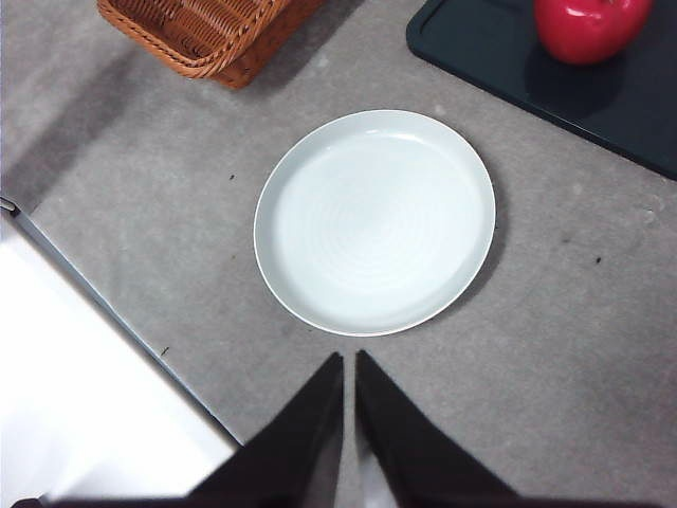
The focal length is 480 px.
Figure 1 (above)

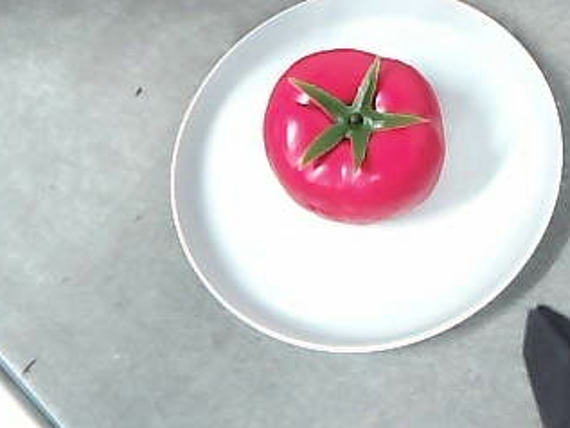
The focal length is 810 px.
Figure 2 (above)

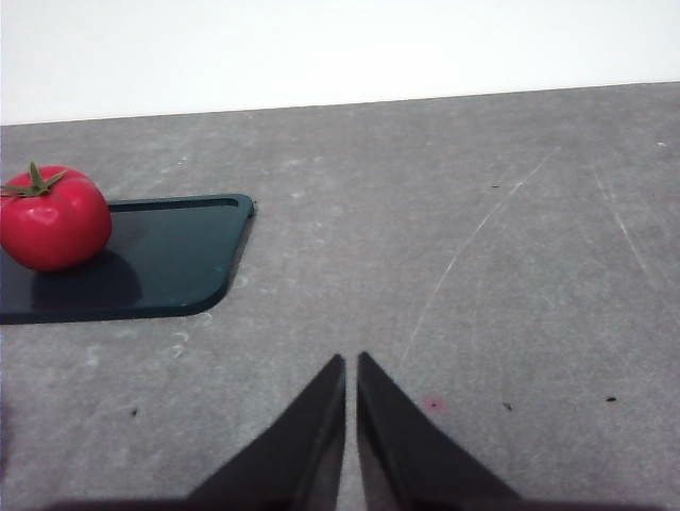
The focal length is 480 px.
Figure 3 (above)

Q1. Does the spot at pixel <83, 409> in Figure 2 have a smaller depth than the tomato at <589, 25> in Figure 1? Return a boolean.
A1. false

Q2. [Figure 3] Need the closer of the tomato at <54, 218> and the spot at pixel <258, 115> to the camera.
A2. tomato at <54, 218>

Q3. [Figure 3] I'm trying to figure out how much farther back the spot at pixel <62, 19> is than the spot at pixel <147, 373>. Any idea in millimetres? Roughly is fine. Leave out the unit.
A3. 346

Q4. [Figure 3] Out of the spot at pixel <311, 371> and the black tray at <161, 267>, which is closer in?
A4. spot at pixel <311, 371>

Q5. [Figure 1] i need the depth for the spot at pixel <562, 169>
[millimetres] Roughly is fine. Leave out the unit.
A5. 352

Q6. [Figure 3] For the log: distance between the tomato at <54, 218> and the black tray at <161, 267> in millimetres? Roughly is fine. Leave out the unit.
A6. 77

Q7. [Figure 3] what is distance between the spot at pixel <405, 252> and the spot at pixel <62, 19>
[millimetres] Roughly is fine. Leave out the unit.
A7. 578

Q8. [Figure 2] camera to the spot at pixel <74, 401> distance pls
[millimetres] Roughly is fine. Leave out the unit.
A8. 401

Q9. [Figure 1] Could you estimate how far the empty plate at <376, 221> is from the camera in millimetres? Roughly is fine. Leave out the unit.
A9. 373

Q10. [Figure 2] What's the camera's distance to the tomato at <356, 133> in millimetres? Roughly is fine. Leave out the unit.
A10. 335

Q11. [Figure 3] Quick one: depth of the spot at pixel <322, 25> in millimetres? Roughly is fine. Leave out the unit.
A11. 637

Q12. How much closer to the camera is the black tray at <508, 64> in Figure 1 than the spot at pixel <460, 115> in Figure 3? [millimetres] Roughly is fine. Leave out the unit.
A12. 231

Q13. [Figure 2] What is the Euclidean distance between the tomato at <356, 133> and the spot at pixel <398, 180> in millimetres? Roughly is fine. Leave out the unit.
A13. 26

